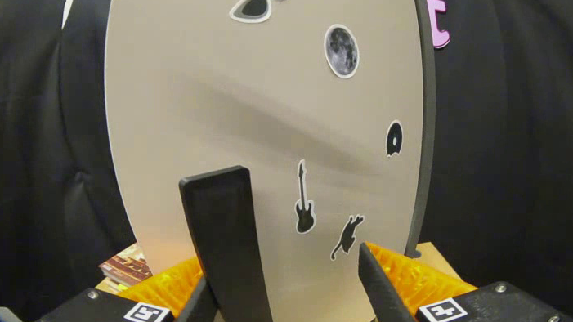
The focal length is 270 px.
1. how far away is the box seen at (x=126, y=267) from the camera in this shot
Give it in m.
Around 0.587 metres.
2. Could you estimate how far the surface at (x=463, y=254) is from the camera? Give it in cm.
Around 95.7 centimetres.
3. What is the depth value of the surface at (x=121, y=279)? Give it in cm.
Around 54.3 centimetres.
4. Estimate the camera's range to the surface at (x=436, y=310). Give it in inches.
Around 2.7 inches.
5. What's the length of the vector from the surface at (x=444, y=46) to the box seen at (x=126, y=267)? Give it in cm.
Around 133.6 centimetres.
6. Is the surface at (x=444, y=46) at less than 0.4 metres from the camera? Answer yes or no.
No.
